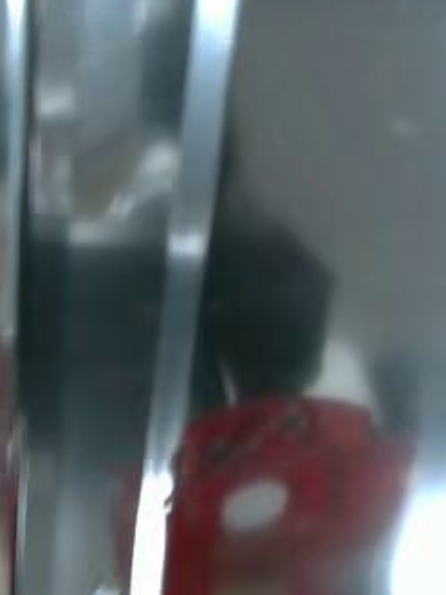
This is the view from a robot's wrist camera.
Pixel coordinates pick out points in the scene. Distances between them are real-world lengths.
How far does point (x=210, y=152) sit from point (x=44, y=565)?
Answer:
0.084 metres
How far does point (x=215, y=404) sit from point (x=15, y=98)?
Answer:
0.059 metres
How far does point (x=381, y=404) sit from point (x=123, y=572)?
Answer:
0.060 metres
Need depth of point (x=210, y=152) from the camera.
Answer:
0.112 metres
What distance is point (x=215, y=404) from the camera at?
Answer:
0.126 metres
Who's farther from the camera here, point (x=15, y=98) or point (x=123, y=572)?
Answer:
Point (x=123, y=572)
I need to know: is point (x=381, y=404) over 0.09 metres from the camera? (Y/N)
Answer:
Y
